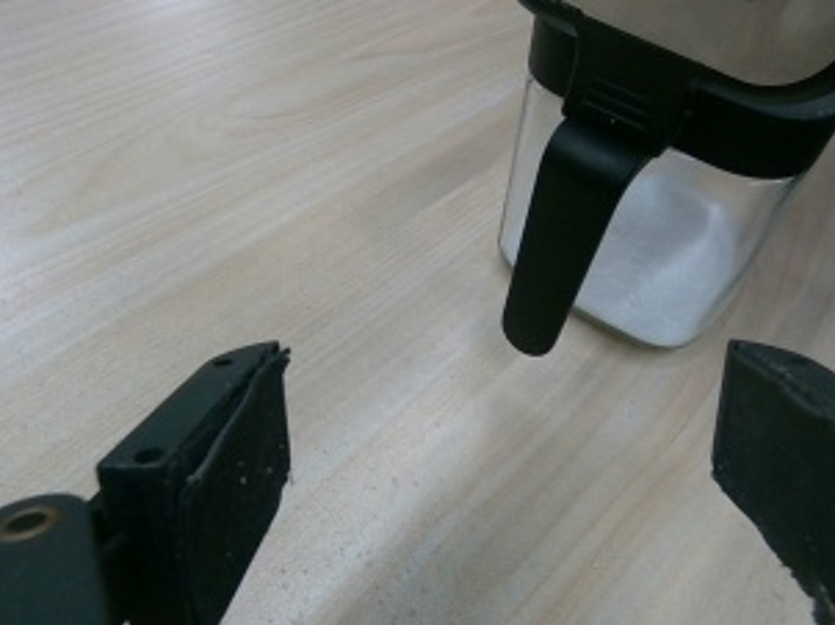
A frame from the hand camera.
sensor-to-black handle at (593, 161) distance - 4.7 inches
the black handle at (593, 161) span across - 0.7 inches
